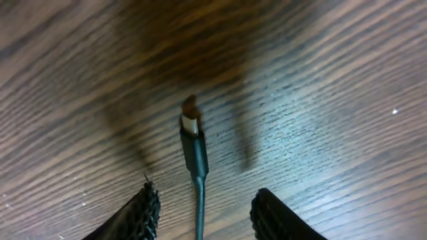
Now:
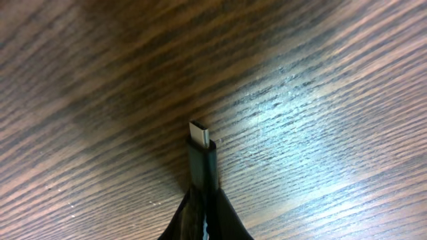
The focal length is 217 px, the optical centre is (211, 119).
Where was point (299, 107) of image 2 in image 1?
[280, 107]
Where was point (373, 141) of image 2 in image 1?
[344, 137]
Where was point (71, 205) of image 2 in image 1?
[83, 192]
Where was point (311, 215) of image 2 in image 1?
[297, 208]
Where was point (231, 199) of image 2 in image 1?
[225, 190]
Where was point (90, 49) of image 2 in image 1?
[114, 56]
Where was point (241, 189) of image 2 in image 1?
[233, 181]
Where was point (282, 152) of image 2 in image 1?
[268, 146]
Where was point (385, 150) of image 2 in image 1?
[356, 146]
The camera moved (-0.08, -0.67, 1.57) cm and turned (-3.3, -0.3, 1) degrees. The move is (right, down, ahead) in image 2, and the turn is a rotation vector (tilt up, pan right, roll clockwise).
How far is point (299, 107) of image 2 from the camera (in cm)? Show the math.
Match in image 1: (280, 107)
Lens distortion: small
Without the rotation = (280, 107) rotated by (3.3, 0.3, -1) degrees = (281, 93)
Parallax in x = 281 − 299 = -18 px
Pixels from centre = 281 − 211 = 70 px
Depth = (focal length × move right − pixels from centre × move ahead) / parallax = (217 × (-0.08) − 70 × 1.57) / (-18) = (-17.36 − 109.9) / (-18) = -127.26 / (-18) = 7.1 cm
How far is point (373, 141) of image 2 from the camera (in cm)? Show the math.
Match in image 1: (344, 137)
Lens distortion: small
Without the rotation = (344, 137) rotated by (3.3, 0.3, -1) degrees = (345, 122)
Parallax in x = 345 − 373 = -28 px
Pixels from centre = 345 − 211 = 134 px
Depth = (focal length × move right − pixels from centre × move ahead) / parallax = (217 × (-0.08) − 134 × 1.57) / (-28) = (-17.36 − 210.38) / (-28) = -227.74 / (-28) = 8.1 cm
